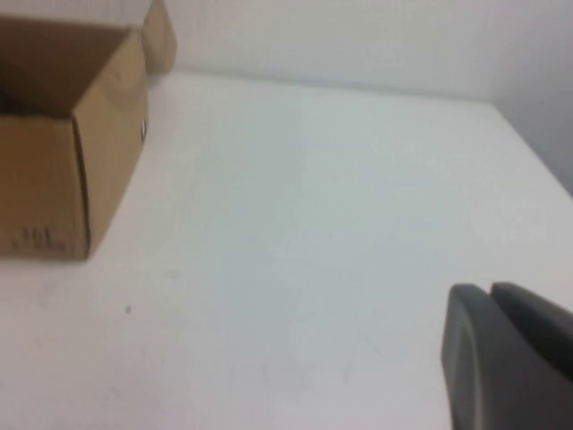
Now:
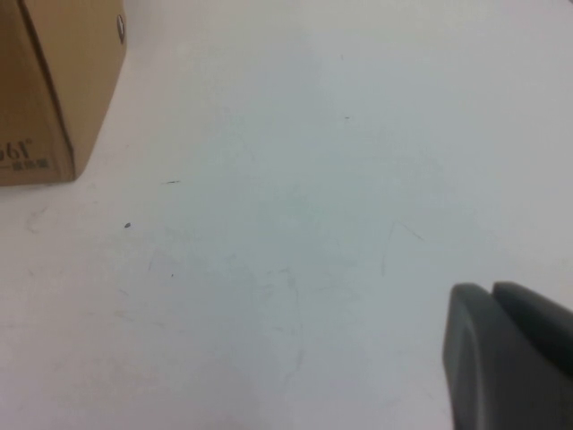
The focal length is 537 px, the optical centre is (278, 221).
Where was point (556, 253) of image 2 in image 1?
hidden
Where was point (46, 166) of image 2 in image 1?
[63, 249]
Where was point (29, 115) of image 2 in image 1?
[61, 205]
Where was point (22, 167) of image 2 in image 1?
[43, 247]
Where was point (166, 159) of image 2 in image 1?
[168, 252]
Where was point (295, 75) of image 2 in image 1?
[289, 188]
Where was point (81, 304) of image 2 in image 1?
[80, 380]
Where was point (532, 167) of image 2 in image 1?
hidden
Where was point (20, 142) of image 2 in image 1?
[45, 228]
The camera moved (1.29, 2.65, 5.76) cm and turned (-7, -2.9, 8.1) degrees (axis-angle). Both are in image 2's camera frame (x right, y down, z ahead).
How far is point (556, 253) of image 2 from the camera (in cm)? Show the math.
Match in image 1: hidden, so can't triangulate
Estimated depth: about 31.1 cm
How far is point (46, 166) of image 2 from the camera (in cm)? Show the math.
Match in image 1: (63, 249)
Lens distortion: small
Without the rotation = (63, 249) rotated by (7, 2.9, -8.1) degrees = (96, 211)
Parallax in x = 96 - 46 = 50 px
Pixels from centre = 96 - 278 = -182 px
Depth = (focal length * move right - pixels from centre * move ahead) / parallax = (537 * 1.29 - (-182) * 5.76) / 50 = (692.73 - (-1048.32)) / 50 = 1741.05 / 50 = 34.8 cm
